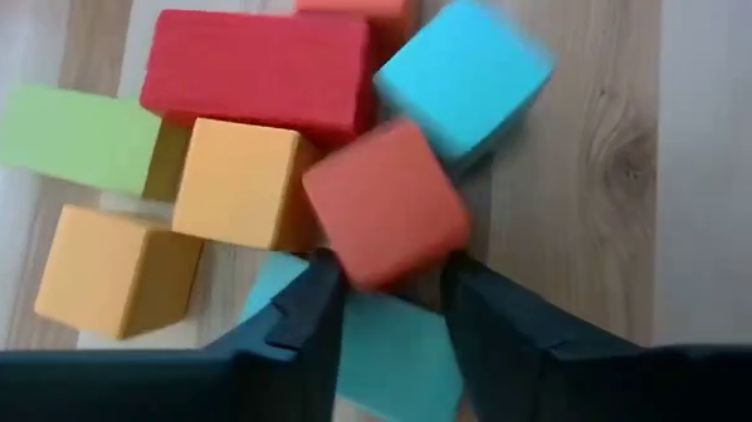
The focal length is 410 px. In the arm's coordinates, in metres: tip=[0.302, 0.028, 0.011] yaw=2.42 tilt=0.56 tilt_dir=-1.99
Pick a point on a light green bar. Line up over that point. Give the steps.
Light green bar: pixel (76, 138)
Where the gripper would land: (390, 269)
Offset right in the picture ≈ -0.086 m
Offset up in the picture ≈ 0.036 m
Picture right, in the arm's axes = (cos(yaw), sin(yaw)) = (cos(2.42), sin(2.42)) = (-0.751, 0.661)
Picture up, in the arm's axes = (-sin(yaw), cos(yaw)) = (-0.661, -0.751)
Move = offset right × picture right + offset up × picture up = -0.086 × (-0.751, 0.661) + 0.036 × (-0.661, -0.751) = (0.041, -0.084) m
Goal = tip + move = (0.302, 0.028) + (0.041, -0.084) = (0.343, -0.056) m
Distance to move = √(0.041² + (-0.084)²) = 0.093 m
Lined up to begin with (within 0.02 m)? 0.093 ≥ 0.02, so no
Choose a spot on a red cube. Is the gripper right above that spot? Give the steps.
Red cube: pixel (387, 205)
Where the gripper would land: (390, 269)
Offset right in the picture ≈ 0.002 m
Offset up in the picture ≈ 0.013 m
Picture right, in the arm's axes = (cos(yaw), sin(yaw)) = (cos(2.42), sin(2.42)) = (-0.751, 0.661)
Picture up, in the arm's axes = (-sin(yaw), cos(yaw)) = (-0.661, -0.751)
Move = offset right × picture right + offset up × picture up = 0.002 × (-0.751, 0.661) + 0.013 × (-0.661, -0.751) = (-0.010, -0.008) m
Goal = tip + move = (0.302, 0.028) + (-0.010, -0.008) = (0.292, 0.020) m
Distance to move = √((-0.010)² + (-0.008)²) = 0.013 m
Lined up (within 0.02 m)? 0.013 < 0.02, so yes
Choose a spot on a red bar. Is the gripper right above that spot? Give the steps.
Red bar: pixel (262, 69)
Where the gripper would land: (390, 269)
Offset right in the picture ≈ -0.027 m
Offset up in the picture ≈ 0.046 m
Picture right, in the arm's axes = (cos(yaw), sin(yaw)) = (cos(2.42), sin(2.42)) = (-0.751, 0.661)
Picture up, in the arm's axes = (-sin(yaw), cos(yaw)) = (-0.661, -0.751)
Move = offset right × picture right + offset up × picture up = -0.027 × (-0.751, 0.661) + 0.046 × (-0.661, -0.751) = (-0.010, -0.052) m
Goal = tip + move = (0.302, 0.028) + (-0.010, -0.052) = (0.292, -0.024) m
Distance to move = √((-0.010)² + (-0.052)²) = 0.053 m
Lined up (within 0.02 m)? 0.053 ≥ 0.02, so no
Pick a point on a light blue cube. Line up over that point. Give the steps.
Light blue cube: pixel (465, 77)
Where the gripper would land: (390, 269)
Offset right in the picture ≈ 0.020 m
Offset up in the picture ≈ 0.041 m
Picture right, in the arm's axes = (cos(yaw), sin(yaw)) = (cos(2.42), sin(2.42)) = (-0.751, 0.661)
Picture up, in the arm's axes = (-sin(yaw), cos(yaw)) = (-0.661, -0.751)
Move = offset right × picture right + offset up × picture up = 0.020 × (-0.751, 0.661) + 0.041 × (-0.661, -0.751) = (-0.042, -0.018) m
Goal = tip + move = (0.302, 0.028) + (-0.042, -0.018) = (0.260, 0.010) m
Distance to move = √((-0.042)² + (-0.018)²) = 0.046 m
Lined up to begin with (within 0.02 m)? 0.046 ≥ 0.02, so no
